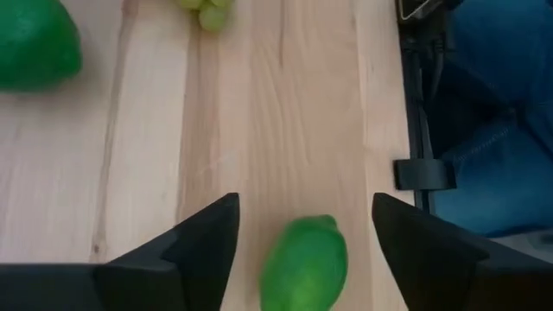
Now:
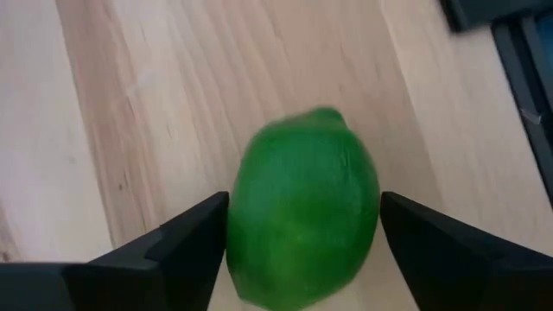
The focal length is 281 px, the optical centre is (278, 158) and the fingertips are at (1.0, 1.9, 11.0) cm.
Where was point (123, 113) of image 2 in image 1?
[205, 177]
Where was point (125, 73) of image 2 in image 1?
[214, 150]
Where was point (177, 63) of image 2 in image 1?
[247, 155]
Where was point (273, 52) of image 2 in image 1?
[302, 165]
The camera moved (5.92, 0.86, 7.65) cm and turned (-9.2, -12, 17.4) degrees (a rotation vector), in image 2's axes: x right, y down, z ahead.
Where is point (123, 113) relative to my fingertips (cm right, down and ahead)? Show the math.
In image 1: (205, 177)
Lens distortion: small
Corrected for the turn = (205, 177) rotated by (9.2, 12, -17.4) degrees = (267, 144)
Disparity in x = 267 - 123 = 144 px
Pixels from centre = 267 - 278 = -11 px
Depth = (focal length · move right - pixels from centre · move ahead) / disparity = (281 · 5.92 - (-11) · 7.65) / 144 = (1663.52 - (-84.15)) / 144 = 1747.67 / 144 = 12.1 cm
Right of the camera = (x - centre x) · depth / focal length = (123 - 278) · 12.1 / 281 = -6.7 cm
Down from the camera = (y - centre y) · depth / focal length = (113 - 158) · 12.1 / 281 = -1.9 cm
From the fingertips = (right, down, depth) - fingertips = (-6.7, -1.9, 12.1) - (1.0, 1.9, 11.0) = (-7.7, -3.8, 1.1) cm
Between the fingers? no
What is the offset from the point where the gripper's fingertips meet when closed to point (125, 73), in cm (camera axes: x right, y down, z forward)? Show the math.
In image 1: (214, 150)
Lens distortion: small
Corrected for the turn = (214, 150) rotated by (9.2, 12, -17.4) degrees = (266, 116)
Disparity in x = 266 - 125 = 141 px
Pixels from centre = 266 - 278 = -12 px
Depth = (focal length · move right - pixels from centre · move ahead) / disparity = (281 · 5.92 - (-12) · 7.65) / 141 = (1663.52 - (-91.8)) / 141 = 1755.32 / 141 = 12.4 cm
Right of the camera = (x - centre x) · depth / focal length = (125 - 278) · 12.4 / 281 = -6.8 cm
Down from the camera = (y - centre y) · depth / focal length = (73 - 158) · 12.4 / 281 = -3.8 cm
From the fingertips = (right, down, depth) - fingertips = (-6.8, -3.8, 12.4) - (1.0, 1.9, 11.0) = (-7.8, -5.7, 1.4) cm
Between the fingers? no
